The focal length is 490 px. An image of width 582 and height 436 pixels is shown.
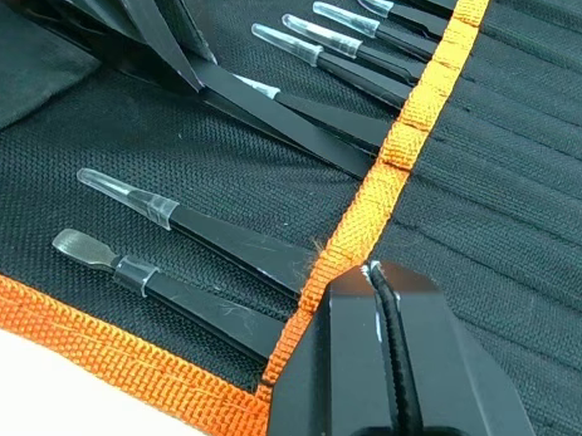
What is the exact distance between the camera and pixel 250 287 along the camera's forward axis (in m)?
0.107

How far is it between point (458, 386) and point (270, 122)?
8.3 centimetres

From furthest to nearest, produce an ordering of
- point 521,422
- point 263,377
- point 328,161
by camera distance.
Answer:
point 328,161
point 263,377
point 521,422

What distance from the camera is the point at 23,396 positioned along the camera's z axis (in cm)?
9.6

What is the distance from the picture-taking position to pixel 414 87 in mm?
139

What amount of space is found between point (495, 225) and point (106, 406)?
9.4 cm

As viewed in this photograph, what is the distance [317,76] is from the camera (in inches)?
5.74

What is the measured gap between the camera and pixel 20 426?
0.304 ft

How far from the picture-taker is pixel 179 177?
117 millimetres

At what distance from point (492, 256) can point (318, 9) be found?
3.76 inches

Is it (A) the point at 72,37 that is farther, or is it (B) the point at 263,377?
(A) the point at 72,37

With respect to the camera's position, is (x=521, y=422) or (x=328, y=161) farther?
(x=328, y=161)

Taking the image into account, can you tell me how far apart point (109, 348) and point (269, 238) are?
4.0cm

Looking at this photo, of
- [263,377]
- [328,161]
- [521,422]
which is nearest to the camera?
[521,422]

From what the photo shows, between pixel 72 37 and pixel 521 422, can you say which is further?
pixel 72 37

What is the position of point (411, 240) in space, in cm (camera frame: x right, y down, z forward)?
(2.8, 0.5, 11.2)

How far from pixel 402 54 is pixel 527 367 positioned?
9.8 cm

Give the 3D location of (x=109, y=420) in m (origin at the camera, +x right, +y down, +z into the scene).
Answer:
(-0.034, 0.038, 0.094)

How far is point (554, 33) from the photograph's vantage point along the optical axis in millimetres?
159

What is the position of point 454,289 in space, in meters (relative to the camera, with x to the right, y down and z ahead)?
(0.035, 0.016, 0.104)

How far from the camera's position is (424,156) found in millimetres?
123

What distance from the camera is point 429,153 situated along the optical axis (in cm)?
12.4

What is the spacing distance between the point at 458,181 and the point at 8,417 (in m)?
0.106
